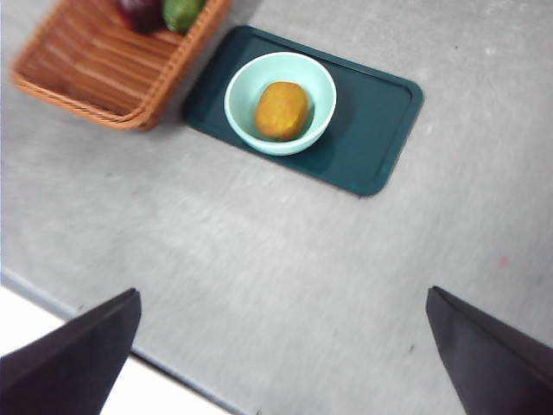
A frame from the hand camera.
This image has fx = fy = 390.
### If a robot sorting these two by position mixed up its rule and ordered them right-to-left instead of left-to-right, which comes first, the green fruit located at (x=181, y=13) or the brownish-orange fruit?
the brownish-orange fruit

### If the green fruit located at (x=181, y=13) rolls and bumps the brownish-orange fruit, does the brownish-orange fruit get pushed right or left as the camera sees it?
right

